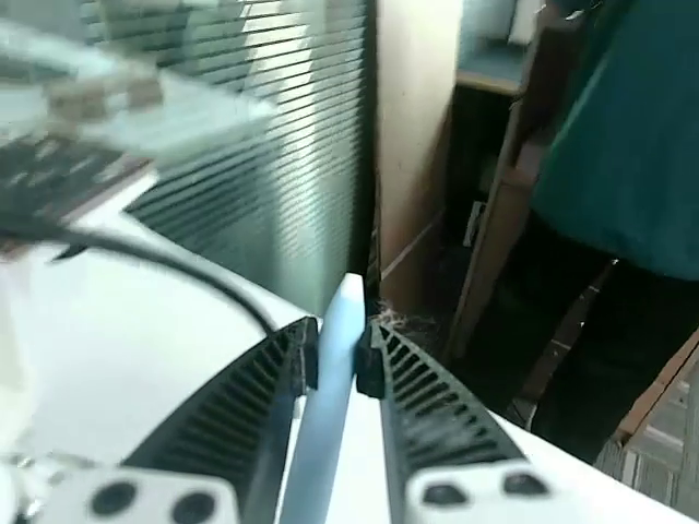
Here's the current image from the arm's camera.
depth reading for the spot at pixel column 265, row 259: 1014 millimeters
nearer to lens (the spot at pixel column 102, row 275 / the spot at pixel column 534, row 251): the spot at pixel column 102, row 275
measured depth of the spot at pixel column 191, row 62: 713 millimeters
